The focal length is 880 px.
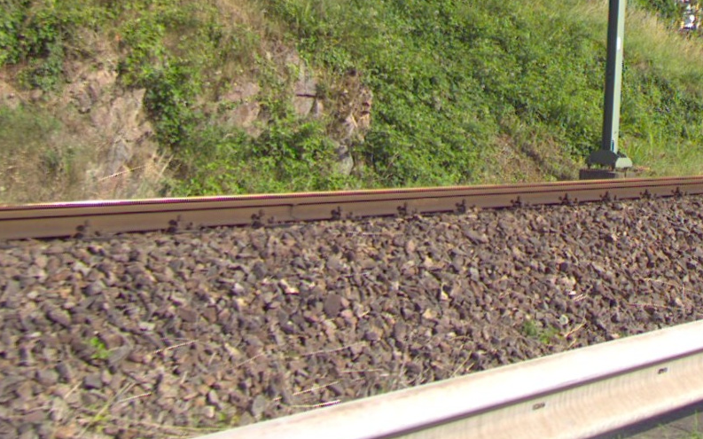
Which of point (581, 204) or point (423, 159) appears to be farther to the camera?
point (423, 159)

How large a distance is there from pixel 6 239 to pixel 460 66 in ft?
37.2

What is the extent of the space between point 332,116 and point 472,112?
3710mm

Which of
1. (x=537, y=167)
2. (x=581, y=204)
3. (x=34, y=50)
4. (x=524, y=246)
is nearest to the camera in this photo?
(x=524, y=246)

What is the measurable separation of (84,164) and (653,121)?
16.2m

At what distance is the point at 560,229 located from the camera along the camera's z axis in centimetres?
623

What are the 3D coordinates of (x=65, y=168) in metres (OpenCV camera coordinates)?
(-2.96, -0.54, 9.61)

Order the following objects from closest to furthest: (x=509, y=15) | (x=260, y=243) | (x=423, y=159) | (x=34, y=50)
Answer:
(x=260, y=243), (x=34, y=50), (x=423, y=159), (x=509, y=15)

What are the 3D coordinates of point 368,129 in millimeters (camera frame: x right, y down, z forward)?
(252, -1213, 12200)

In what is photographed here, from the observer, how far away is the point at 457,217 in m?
5.87

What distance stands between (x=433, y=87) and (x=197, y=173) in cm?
512

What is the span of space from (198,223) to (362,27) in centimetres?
815

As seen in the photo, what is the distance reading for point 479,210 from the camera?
654 cm

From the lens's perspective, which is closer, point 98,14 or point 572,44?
point 98,14

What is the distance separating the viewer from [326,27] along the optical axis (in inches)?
481

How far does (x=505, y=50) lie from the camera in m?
17.5

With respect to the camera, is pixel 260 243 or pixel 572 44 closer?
pixel 260 243

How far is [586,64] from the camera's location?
20874 millimetres

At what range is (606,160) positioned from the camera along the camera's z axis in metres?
14.6

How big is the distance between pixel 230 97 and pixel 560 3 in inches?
466

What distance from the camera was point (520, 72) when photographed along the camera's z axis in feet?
56.8

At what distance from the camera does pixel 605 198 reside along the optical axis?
784cm

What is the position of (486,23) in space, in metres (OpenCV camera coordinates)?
(2.66, -3.72, 16.94)
